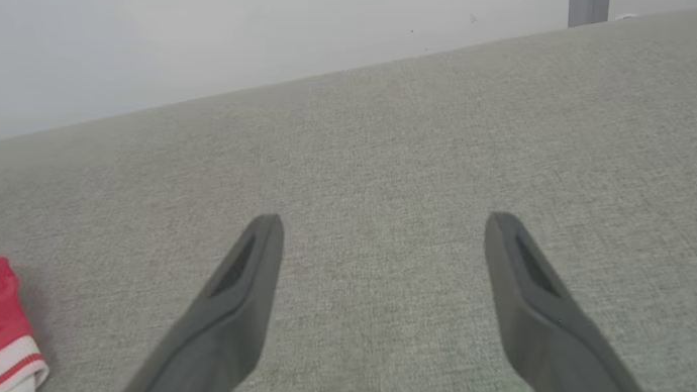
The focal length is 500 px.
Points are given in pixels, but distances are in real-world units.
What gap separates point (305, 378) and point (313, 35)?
429 mm

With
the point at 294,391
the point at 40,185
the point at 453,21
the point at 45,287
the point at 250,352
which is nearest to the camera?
the point at 250,352

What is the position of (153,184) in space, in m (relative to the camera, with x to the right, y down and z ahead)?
(-0.109, -0.007, 0.289)

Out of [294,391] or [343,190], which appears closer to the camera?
[294,391]

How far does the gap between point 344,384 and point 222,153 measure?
0.551 ft

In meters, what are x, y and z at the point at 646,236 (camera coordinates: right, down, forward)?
(0.113, 0.016, 0.189)

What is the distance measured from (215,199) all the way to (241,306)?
183mm

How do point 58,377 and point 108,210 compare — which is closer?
point 58,377

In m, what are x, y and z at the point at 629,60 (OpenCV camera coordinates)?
(0.172, -0.083, 0.293)

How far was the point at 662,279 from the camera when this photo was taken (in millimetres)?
174

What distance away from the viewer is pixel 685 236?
0.607 ft

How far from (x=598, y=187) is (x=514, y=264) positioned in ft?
0.474

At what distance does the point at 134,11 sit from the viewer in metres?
0.514

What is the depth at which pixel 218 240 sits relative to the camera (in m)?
0.239

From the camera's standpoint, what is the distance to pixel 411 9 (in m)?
0.521

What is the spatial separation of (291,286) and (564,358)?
14.5cm

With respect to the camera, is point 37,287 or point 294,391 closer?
point 294,391

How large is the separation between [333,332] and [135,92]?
482 millimetres

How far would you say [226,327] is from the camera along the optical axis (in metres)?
0.085

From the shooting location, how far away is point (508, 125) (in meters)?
0.261

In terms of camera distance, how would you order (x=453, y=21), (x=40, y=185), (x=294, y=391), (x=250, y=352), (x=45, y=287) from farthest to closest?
(x=453, y=21), (x=40, y=185), (x=45, y=287), (x=294, y=391), (x=250, y=352)

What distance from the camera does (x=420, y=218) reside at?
222mm

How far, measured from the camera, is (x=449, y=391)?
0.543ft
